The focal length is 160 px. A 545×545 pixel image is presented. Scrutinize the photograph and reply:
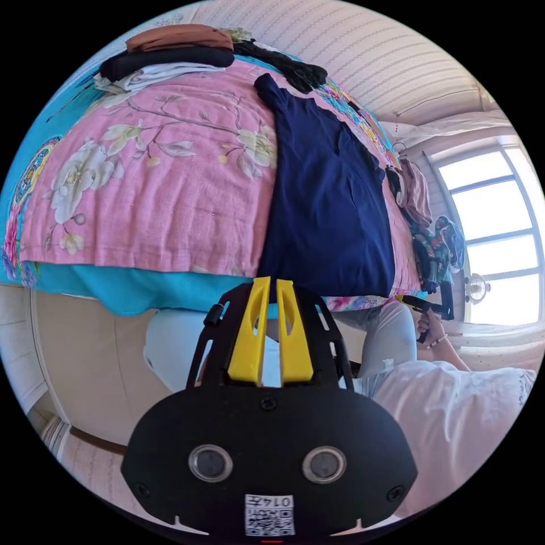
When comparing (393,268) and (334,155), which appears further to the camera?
(393,268)

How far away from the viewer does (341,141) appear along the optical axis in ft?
1.37

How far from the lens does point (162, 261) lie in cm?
16.7

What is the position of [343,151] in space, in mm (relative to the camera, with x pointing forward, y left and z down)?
(406, -232, -426)

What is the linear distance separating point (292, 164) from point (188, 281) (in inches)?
10.93

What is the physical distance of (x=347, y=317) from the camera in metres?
0.72

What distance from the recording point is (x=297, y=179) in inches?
10.43

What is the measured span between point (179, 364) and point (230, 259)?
163mm

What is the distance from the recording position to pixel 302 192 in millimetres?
268

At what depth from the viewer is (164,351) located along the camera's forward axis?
179mm

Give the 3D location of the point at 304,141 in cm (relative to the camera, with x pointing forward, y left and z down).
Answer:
(30.1, -7.4, -33.5)

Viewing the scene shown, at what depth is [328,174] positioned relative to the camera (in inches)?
12.80

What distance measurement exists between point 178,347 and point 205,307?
0.228 feet

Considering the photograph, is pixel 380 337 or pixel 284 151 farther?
pixel 380 337

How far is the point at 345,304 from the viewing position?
0.43m

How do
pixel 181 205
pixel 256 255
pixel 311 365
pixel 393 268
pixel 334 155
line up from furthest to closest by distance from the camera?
pixel 393 268 > pixel 334 155 > pixel 256 255 > pixel 181 205 > pixel 311 365

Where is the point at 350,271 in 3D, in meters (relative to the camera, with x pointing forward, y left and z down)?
(0.329, -0.168, -0.016)

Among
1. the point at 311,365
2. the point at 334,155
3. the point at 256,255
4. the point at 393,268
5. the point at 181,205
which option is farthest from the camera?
the point at 393,268

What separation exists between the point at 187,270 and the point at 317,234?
221 millimetres

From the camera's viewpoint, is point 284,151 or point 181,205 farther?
point 284,151

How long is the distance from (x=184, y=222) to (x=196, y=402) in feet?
0.64

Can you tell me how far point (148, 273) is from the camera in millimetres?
166

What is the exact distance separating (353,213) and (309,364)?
1.262 ft
